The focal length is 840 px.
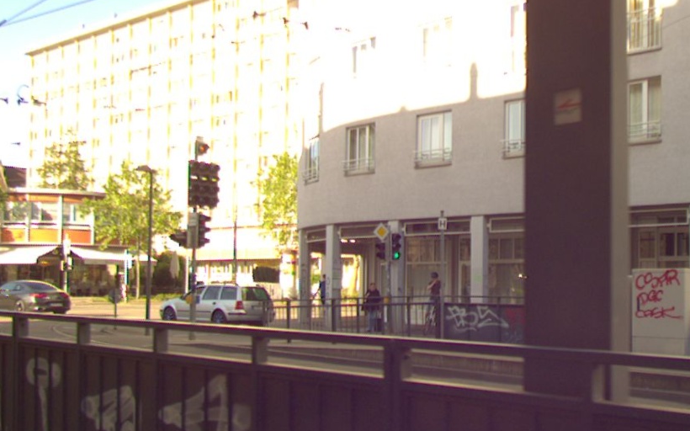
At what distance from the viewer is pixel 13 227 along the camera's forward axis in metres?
66.6

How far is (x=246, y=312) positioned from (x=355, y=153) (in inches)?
255

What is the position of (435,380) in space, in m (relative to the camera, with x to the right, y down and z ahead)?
(1.42, 2.49, 12.91)

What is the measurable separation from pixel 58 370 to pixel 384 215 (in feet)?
43.3

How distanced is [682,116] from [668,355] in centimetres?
957

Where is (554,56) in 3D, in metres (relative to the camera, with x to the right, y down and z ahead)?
(0.61, -0.45, 2.41)

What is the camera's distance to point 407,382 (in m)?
13.2

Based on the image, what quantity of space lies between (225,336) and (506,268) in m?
9.11

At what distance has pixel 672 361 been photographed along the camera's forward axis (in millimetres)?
11858

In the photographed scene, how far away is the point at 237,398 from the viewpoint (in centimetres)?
1135

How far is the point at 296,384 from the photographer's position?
42.6 ft

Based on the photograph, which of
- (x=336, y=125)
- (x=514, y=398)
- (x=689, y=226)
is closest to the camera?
(x=514, y=398)

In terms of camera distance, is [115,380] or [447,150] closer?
[115,380]

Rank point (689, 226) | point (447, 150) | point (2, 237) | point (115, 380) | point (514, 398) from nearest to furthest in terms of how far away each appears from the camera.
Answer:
point (514, 398), point (115, 380), point (689, 226), point (447, 150), point (2, 237)

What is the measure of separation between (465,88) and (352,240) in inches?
438

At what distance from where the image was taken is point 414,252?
99.1ft

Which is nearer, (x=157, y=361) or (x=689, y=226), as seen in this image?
(x=157, y=361)

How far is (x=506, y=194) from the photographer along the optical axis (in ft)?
76.3

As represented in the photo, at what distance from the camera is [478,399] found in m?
11.1

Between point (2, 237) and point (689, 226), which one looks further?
point (2, 237)

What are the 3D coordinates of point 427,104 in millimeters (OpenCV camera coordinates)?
(2558, -3271, 25575)

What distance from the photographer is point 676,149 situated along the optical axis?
1978 cm

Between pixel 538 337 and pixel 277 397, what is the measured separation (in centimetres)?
500
